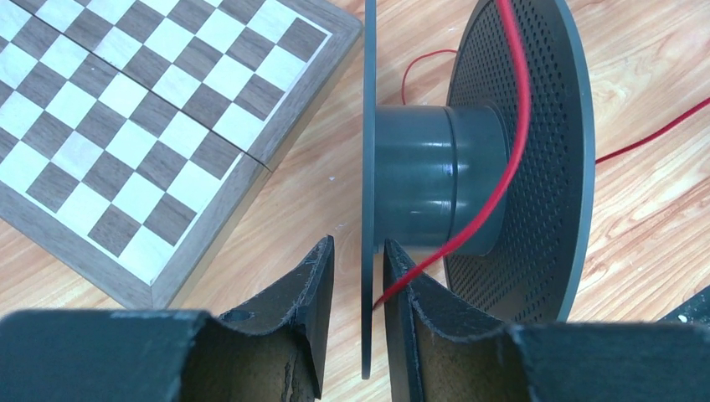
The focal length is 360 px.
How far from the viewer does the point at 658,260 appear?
0.291m

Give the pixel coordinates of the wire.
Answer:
(514, 161)

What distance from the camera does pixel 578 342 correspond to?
3.4 centimetres

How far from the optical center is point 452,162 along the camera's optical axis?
6.83 inches

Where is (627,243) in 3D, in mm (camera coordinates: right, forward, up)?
(218, 293, -32)

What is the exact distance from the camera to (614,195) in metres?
0.299

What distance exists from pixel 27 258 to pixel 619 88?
0.521m

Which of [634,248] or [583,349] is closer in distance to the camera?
[583,349]

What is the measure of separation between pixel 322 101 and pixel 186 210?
141 mm

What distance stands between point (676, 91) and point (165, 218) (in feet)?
1.444

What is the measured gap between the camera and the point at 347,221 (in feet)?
0.973

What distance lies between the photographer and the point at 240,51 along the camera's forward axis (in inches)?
11.51

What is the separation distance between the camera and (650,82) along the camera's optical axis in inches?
12.39

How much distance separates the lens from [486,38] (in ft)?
0.619

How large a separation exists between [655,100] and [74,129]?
0.485 meters

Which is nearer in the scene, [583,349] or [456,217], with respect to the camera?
[583,349]

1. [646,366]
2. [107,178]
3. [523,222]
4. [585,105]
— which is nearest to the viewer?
[646,366]

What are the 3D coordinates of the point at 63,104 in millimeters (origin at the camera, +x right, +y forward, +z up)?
(-238, 286, 80)
